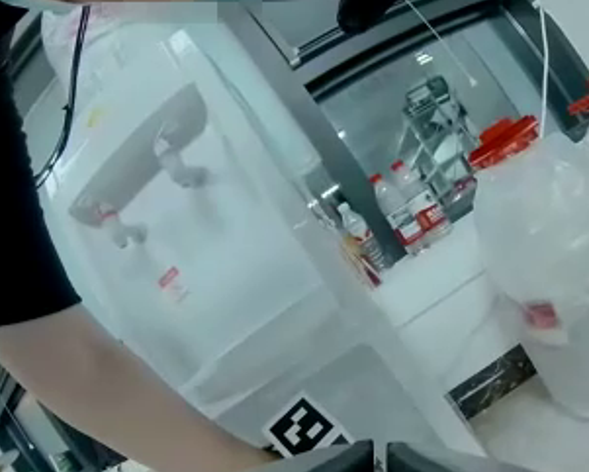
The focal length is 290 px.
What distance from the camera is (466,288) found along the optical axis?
55.2cm

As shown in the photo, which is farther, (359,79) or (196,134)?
(359,79)

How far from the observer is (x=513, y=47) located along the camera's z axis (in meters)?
0.986

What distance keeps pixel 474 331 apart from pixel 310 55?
995mm

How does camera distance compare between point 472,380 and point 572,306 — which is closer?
point 572,306

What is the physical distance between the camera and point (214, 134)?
0.382m

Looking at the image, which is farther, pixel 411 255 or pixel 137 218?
pixel 411 255

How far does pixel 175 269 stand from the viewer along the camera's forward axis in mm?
398

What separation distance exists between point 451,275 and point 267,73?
0.867m

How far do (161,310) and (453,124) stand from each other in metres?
1.363

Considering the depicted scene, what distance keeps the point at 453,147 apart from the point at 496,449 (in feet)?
4.075

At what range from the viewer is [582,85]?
753 millimetres

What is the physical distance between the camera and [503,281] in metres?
0.408

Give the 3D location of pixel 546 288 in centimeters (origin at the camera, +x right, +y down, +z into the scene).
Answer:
(35.5, 6.4, 31.6)

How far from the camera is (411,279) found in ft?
2.023

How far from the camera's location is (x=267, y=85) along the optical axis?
3.434ft

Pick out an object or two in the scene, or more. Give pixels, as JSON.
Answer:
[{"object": "glass-fronted cabinet", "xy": [425, 102]}, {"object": "white water dispenser", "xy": [171, 214]}]

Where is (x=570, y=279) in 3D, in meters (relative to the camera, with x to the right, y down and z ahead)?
(0.368, 0.044, 0.285)
